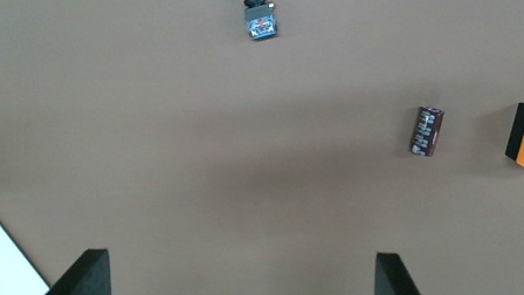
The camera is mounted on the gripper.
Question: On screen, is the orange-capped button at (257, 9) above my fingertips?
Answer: Yes

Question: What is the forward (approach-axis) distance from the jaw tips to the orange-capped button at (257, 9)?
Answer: About 419 millimetres

